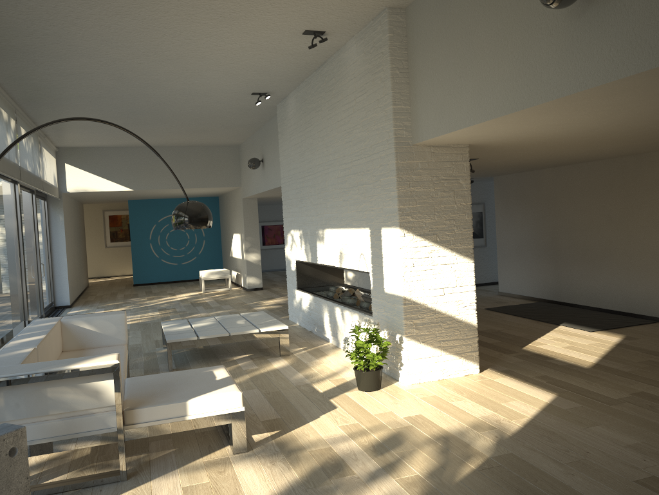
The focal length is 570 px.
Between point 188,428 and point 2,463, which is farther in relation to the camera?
point 188,428

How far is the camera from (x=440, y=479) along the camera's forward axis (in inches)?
117

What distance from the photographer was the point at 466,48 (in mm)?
3825

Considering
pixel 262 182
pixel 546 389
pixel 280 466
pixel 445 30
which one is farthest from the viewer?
pixel 262 182

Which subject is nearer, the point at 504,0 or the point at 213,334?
the point at 504,0

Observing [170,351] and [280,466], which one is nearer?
[280,466]

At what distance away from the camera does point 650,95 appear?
3091 mm

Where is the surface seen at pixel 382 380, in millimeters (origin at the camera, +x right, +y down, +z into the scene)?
(450, 1188, 4836)

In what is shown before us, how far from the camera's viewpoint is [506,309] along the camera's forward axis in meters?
7.97

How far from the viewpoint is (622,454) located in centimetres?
315

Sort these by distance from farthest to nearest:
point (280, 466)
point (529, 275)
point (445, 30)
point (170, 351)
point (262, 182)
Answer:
point (262, 182)
point (529, 275)
point (170, 351)
point (445, 30)
point (280, 466)

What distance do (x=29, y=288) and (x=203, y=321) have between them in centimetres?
322

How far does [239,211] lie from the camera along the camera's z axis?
12408 mm

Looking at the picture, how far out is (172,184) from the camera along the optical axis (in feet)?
37.7

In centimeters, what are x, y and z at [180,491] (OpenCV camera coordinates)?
(-78, 132, 300)

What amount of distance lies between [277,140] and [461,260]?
4791 millimetres

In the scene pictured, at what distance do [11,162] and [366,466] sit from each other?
5.71 meters

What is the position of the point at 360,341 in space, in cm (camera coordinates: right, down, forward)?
(24, 80, 452)

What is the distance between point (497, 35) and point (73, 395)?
3.25 metres

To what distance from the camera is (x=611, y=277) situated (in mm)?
7197

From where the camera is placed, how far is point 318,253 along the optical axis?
6677mm

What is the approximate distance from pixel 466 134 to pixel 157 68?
3426 mm

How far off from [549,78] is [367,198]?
7.56 ft
